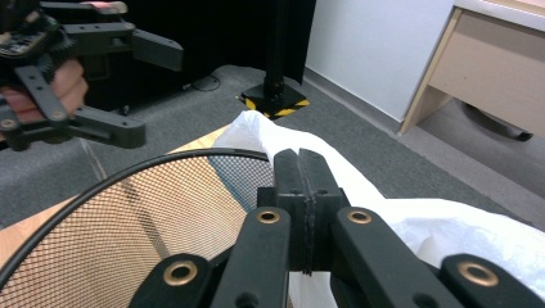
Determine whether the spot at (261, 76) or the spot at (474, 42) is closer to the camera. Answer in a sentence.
In this photo, of the spot at (261, 76) and the spot at (474, 42), the one closer to the camera is the spot at (474, 42).
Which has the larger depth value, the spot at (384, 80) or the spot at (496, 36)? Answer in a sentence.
Of the spot at (384, 80) and the spot at (496, 36), the more remote from the camera is the spot at (384, 80).
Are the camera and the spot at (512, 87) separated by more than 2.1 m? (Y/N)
N.
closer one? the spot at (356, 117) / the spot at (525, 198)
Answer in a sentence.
For the spot at (356, 117) versus the spot at (525, 198), closer to the camera is the spot at (525, 198).
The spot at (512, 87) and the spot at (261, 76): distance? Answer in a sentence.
In the real scene, the spot at (512, 87) and the spot at (261, 76) are separated by 1.4 m, point to point.
